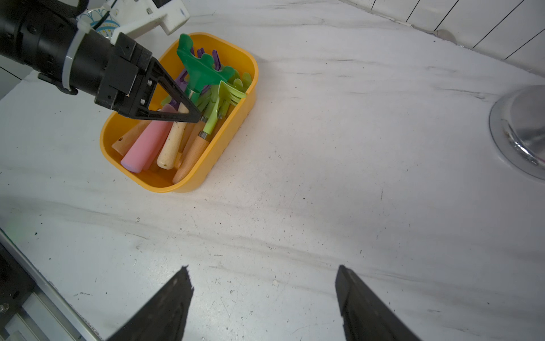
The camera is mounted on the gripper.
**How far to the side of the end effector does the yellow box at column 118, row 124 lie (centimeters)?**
left by 22.9

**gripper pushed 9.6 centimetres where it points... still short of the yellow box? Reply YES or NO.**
YES

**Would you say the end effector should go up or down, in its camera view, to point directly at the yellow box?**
up

